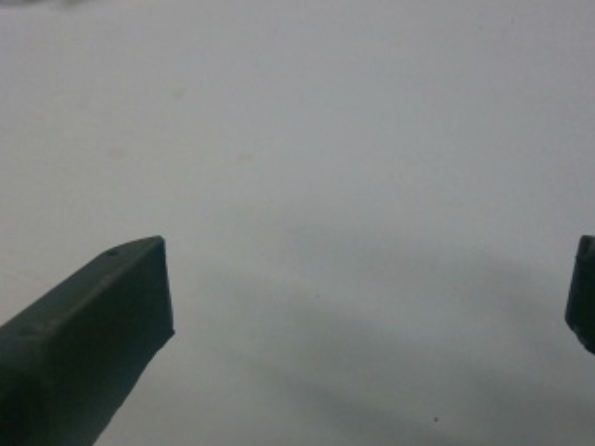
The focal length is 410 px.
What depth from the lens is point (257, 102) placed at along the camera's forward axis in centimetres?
20.5

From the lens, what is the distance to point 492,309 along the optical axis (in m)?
0.130

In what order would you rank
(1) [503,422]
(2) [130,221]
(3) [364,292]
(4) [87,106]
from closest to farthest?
(1) [503,422] < (3) [364,292] < (2) [130,221] < (4) [87,106]

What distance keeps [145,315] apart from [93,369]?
0.051 ft

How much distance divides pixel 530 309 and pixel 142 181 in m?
0.160

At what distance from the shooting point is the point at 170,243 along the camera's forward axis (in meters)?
0.161

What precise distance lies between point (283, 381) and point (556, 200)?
121 millimetres

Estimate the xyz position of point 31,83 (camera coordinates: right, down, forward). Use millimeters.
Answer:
(-149, -78, 241)

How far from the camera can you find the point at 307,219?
15.9 cm

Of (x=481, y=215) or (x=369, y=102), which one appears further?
(x=369, y=102)

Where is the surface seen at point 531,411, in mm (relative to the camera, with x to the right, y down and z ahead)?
(67, 54, 112)

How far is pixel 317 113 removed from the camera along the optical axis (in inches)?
7.65

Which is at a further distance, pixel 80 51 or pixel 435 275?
pixel 80 51

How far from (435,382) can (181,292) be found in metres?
0.091

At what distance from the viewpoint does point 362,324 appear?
0.436 ft

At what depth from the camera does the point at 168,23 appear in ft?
0.861

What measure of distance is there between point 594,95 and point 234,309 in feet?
0.612

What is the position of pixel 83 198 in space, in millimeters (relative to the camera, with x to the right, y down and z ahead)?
(-91, -10, 181)

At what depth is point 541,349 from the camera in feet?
0.395

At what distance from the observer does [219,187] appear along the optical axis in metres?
0.175

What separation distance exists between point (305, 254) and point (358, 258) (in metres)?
0.019

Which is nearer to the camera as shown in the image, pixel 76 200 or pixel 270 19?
pixel 76 200

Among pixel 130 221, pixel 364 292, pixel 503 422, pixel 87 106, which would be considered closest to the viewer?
pixel 503 422
